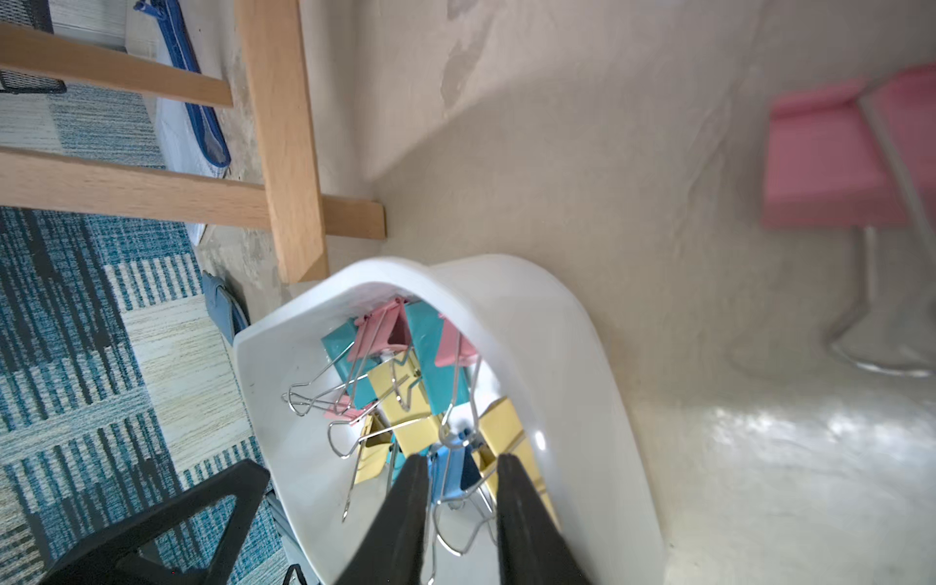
- After going 2.1 centimetres forward, am I still short of the pink clip @ x=446, y=362?
- yes
